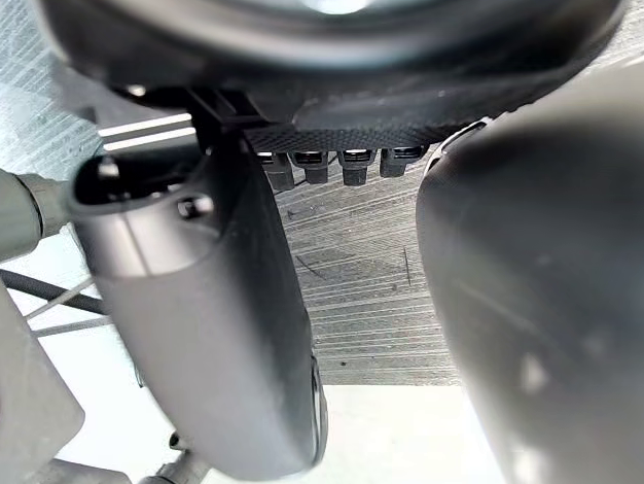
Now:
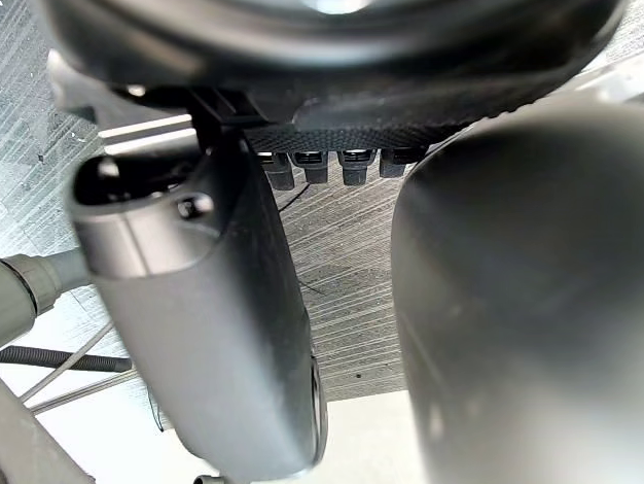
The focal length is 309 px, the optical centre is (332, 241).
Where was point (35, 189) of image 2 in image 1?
[51, 124]
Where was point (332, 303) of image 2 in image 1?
[330, 288]
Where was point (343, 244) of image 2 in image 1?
[351, 230]
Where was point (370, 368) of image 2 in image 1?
[356, 358]
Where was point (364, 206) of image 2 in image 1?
[379, 196]
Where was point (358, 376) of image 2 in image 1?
[343, 364]
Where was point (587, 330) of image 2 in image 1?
out of view
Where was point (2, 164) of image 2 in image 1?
[21, 91]
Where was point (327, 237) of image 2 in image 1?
[336, 221]
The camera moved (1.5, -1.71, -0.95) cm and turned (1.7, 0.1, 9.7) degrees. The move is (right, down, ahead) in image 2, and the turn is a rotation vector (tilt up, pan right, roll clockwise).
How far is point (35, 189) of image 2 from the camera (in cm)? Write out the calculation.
Same point in image 1: (51, 124)
Lens distortion: small
Corrected for the turn = (51, 124) rotated by (-1.7, -0.1, -9.7) degrees = (38, 183)
Disparity in y = 183 - 189 = -6 px, too small to triangulate
Depth: about 86.6 cm
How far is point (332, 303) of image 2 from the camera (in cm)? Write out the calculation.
Same point in image 1: (330, 288)
Lens distortion: small
Corrected for the turn = (330, 288) rotated by (-1.7, -0.1, -9.7) degrees = (338, 297)
Disparity in x = 338 - 332 = 6 px, too small to triangulate
Depth: about 81.5 cm
